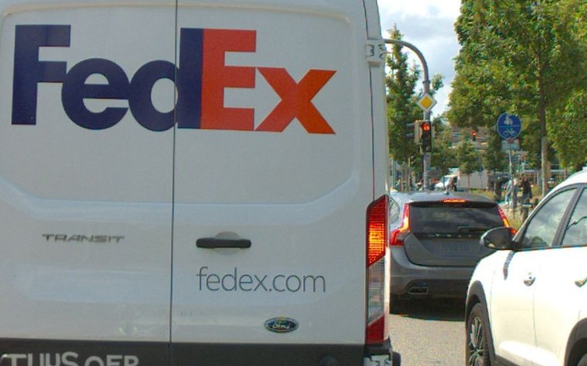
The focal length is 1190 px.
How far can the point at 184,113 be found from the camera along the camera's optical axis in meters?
5.17

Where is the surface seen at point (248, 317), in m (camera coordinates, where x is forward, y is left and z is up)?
(5.10, 0.19, -0.55)

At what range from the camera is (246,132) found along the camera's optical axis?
17.1 ft

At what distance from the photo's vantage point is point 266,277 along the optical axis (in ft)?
16.9

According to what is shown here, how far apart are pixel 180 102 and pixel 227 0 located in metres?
0.48

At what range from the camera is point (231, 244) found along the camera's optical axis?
202 inches

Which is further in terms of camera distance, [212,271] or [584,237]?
[584,237]

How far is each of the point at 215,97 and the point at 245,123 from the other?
172mm

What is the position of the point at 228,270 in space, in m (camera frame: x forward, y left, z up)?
(5.16, 0.28, -0.36)

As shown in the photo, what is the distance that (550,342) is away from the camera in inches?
285

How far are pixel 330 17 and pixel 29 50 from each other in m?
1.33

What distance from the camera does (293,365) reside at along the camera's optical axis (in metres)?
5.08

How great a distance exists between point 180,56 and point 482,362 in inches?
181

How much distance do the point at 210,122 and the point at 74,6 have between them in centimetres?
77

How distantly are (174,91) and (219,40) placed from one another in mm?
287

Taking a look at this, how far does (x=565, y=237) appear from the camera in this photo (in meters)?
7.39

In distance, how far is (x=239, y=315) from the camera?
5105mm

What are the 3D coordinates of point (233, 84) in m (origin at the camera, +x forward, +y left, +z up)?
(5.20, 0.26, 0.41)

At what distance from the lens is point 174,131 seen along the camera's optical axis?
5193 mm
